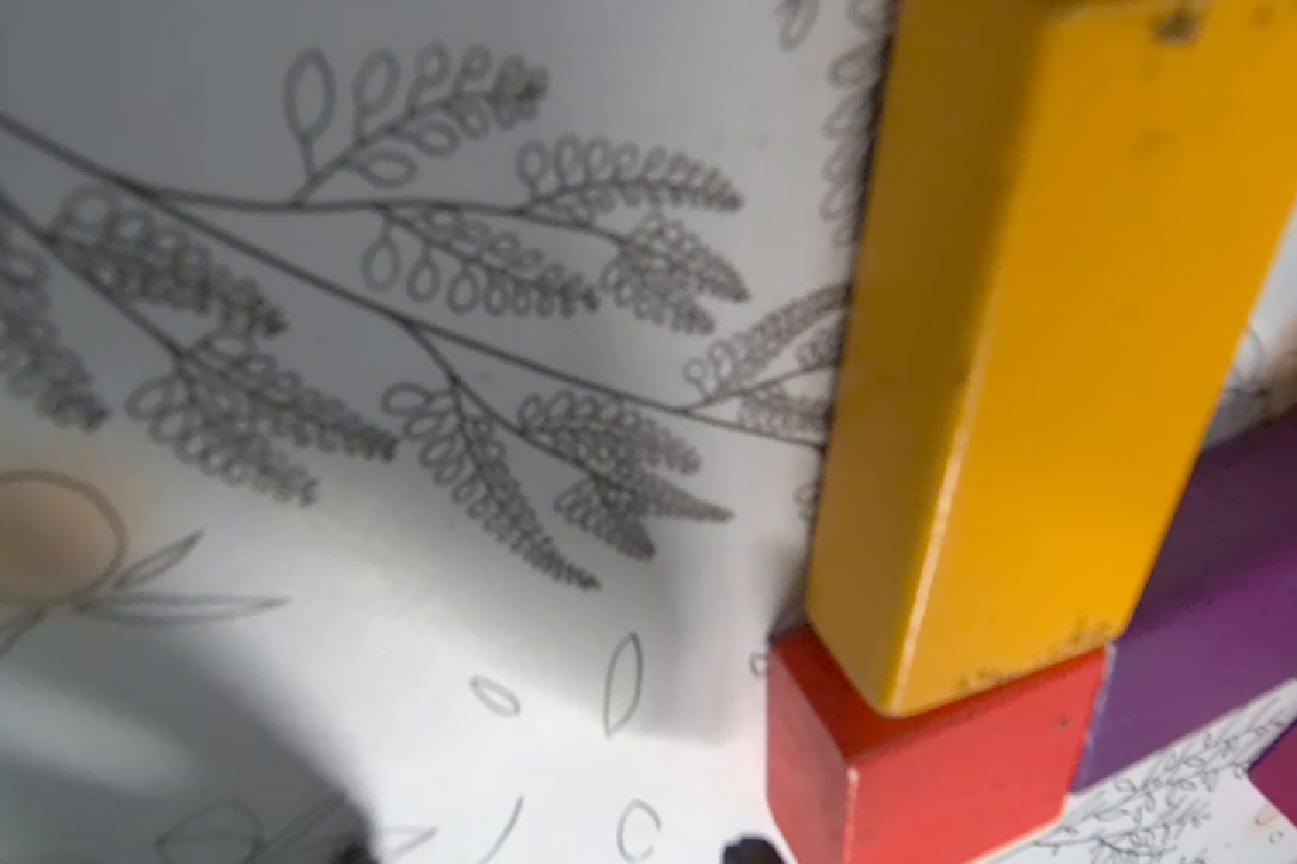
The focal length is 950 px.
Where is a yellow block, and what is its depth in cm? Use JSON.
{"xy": [1094, 143], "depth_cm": 6.1}
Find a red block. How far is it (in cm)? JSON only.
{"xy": [897, 799], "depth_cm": 9.5}
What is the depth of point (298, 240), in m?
0.061
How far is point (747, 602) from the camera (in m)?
0.096
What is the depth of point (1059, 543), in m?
0.082
